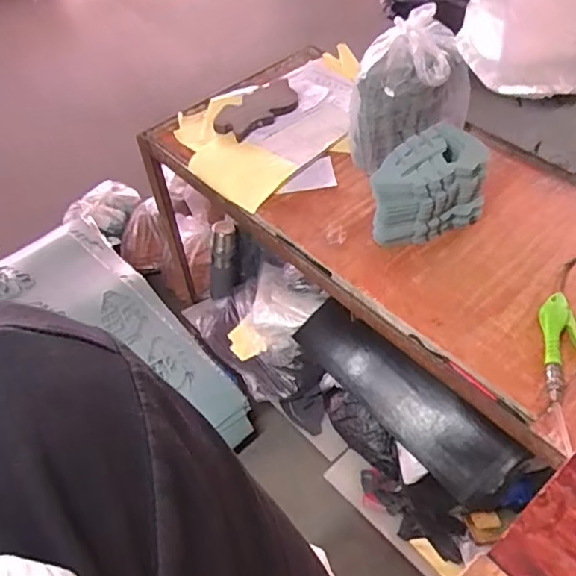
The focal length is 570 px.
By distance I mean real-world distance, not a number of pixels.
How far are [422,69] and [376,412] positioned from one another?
0.72m

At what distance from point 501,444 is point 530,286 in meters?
0.42

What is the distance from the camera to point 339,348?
52.36 inches

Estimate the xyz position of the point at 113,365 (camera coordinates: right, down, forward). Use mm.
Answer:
(-54, 24, 174)

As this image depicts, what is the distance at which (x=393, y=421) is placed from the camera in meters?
1.25

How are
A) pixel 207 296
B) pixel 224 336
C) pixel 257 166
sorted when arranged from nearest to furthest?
pixel 257 166 < pixel 224 336 < pixel 207 296

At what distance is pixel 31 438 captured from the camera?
0.14 m

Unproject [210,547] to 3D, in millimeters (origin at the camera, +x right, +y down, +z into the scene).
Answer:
(-24, 80, 175)

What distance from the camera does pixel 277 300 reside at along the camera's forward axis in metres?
1.40

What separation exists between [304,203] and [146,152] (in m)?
0.37

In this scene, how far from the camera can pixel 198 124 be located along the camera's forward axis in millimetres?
1204

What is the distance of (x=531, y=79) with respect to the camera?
69.1 centimetres

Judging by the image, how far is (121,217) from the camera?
1.97 meters

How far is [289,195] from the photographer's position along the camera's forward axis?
3.549 ft

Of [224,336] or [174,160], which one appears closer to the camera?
[174,160]

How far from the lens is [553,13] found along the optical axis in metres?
0.64

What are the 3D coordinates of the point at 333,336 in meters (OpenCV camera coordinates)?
(0.107, 0.114, 1.341)

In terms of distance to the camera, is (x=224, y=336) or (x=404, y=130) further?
(x=224, y=336)

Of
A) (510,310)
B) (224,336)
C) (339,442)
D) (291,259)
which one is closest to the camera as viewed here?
(510,310)

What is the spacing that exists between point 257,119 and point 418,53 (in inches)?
14.98

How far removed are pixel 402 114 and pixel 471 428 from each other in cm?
66.1

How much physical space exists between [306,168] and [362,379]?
0.49 meters

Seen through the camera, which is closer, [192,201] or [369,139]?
[369,139]
